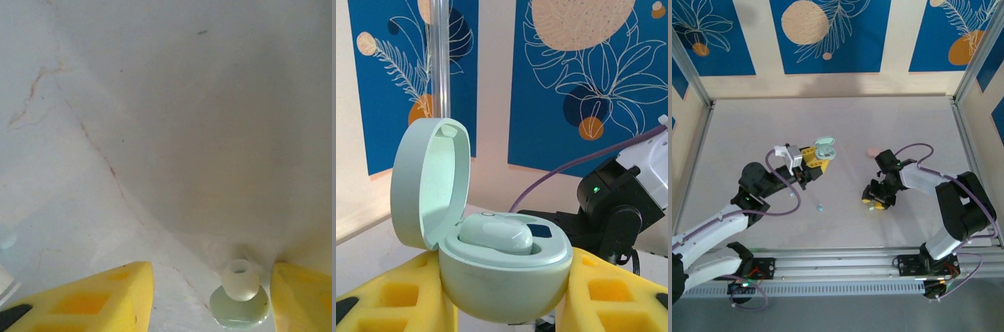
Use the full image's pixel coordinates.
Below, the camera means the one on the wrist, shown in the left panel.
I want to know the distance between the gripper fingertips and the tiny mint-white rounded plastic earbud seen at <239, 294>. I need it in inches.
Approximately 0.5 inches.
